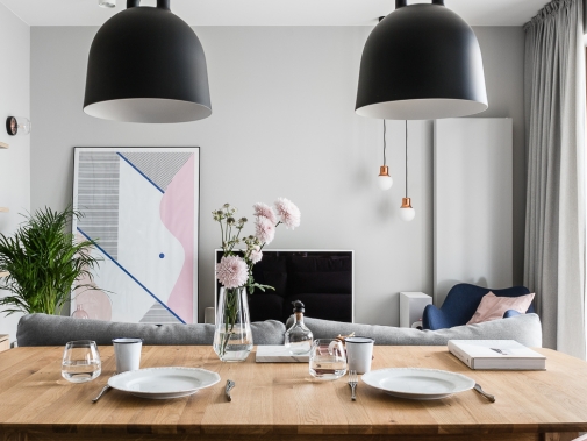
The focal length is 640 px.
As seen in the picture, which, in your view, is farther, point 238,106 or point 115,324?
point 238,106

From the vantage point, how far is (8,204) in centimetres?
451

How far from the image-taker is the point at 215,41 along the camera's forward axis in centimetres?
492

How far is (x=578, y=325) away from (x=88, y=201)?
139 inches

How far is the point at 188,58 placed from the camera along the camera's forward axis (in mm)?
1665

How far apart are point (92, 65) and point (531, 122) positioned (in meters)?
3.82

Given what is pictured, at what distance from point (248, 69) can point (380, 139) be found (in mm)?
1147

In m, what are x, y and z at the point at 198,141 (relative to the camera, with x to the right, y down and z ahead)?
(-0.73, -0.60, 4.91)

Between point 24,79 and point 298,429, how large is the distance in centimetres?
437

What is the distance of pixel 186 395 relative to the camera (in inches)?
56.4

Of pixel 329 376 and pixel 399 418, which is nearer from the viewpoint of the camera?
pixel 399 418

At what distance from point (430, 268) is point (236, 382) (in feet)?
11.7

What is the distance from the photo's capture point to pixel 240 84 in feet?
16.2

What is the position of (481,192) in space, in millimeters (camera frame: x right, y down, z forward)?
(1414, -210, 4878)

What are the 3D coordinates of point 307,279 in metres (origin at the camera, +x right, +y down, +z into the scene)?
(0.10, 0.43, 4.72)

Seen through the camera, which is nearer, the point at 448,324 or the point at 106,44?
the point at 106,44

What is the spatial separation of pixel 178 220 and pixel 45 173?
1.10 m

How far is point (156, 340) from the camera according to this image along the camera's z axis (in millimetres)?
2252

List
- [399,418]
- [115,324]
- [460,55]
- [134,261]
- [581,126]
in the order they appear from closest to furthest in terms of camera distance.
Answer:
[399,418]
[460,55]
[115,324]
[581,126]
[134,261]

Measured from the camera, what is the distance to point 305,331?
1.85 metres

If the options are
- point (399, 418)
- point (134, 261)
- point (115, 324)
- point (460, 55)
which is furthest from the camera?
point (134, 261)

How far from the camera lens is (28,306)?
4045 millimetres

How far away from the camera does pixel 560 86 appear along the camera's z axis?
4.31 metres
